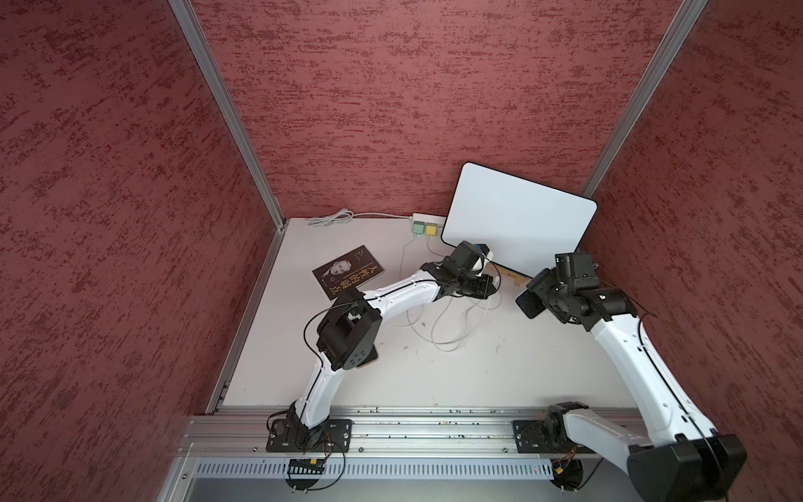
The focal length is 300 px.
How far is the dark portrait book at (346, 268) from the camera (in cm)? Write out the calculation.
Edges: (319, 282), (372, 255)
Physical size ≈ 20.8 cm
Apparent size = sqrt((372 - 319)^2 + (282 - 255)^2) = 59 px
Depth = focal length * physical size / apparent size = 300 * 20.8 / 59 = 105.8 cm
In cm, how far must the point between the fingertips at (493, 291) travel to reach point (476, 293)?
10.4
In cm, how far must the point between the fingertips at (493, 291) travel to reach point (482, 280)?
10.5
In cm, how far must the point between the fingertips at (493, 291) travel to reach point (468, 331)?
15.3
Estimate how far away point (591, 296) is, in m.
0.52
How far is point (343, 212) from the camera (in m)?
1.20
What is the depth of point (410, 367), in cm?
86.6
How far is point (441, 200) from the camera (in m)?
1.20
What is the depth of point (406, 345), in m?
0.90
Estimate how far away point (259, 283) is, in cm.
109.8
